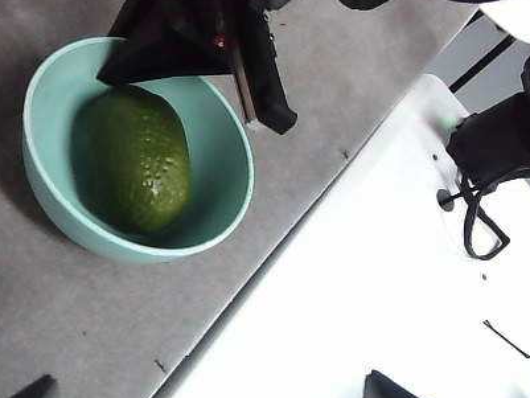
Moving the dark green avocado away from the photo's centre by pulling: which side is the puller on, left or right?
Left

Is the strip of image to the left of the teal bowl located at <44, 177> narrower than the strip to its right?
Yes

